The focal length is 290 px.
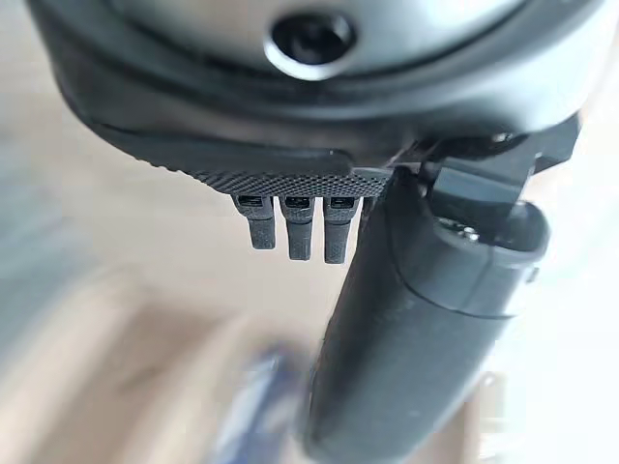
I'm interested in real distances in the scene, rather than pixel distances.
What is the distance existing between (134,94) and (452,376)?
8.3 cm

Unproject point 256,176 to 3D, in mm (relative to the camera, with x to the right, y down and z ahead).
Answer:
(-18, -18, 81)

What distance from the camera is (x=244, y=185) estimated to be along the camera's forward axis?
0.088m

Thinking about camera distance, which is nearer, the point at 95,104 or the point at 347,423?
the point at 95,104

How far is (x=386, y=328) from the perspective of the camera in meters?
0.064

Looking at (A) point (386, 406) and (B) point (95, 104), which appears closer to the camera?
(B) point (95, 104)

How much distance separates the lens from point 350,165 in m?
0.062

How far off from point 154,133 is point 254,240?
0.110 metres

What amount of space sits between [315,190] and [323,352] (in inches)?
1.93

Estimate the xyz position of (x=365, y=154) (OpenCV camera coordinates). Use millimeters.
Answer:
(8, -18, 58)

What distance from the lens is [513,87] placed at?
1.81 inches

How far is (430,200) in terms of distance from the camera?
56 millimetres

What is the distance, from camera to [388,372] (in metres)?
0.068

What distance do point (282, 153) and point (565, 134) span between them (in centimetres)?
5.7

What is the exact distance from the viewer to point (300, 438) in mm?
90

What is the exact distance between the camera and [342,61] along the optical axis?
1.80 inches

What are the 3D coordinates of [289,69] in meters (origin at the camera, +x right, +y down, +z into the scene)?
(-0.005, -0.027, 0.046)

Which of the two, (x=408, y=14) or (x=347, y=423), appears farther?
(x=347, y=423)

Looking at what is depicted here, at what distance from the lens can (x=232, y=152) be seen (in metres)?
0.058

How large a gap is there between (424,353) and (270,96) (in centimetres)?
5.9

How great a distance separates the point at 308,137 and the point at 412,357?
5.1 centimetres
